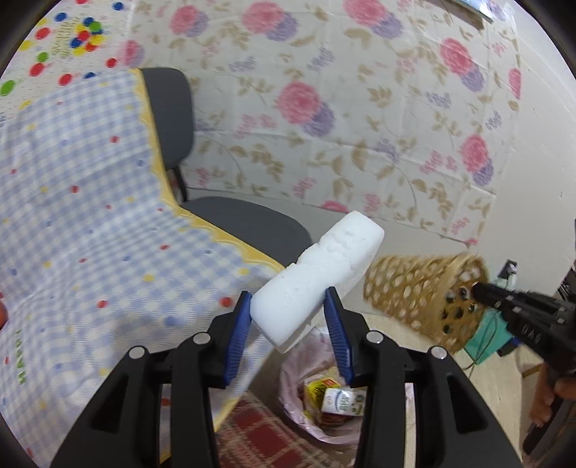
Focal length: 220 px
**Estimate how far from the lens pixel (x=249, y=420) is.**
~20.3 cm.

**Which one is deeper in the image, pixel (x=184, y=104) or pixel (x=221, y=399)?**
Pixel (x=184, y=104).

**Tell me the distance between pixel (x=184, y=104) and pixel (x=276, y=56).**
~25.1 cm.

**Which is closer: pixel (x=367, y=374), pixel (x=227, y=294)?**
Pixel (x=367, y=374).

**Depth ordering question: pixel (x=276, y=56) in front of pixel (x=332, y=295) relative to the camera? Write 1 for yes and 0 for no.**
0

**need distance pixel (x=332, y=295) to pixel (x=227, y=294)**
~18.4 cm.

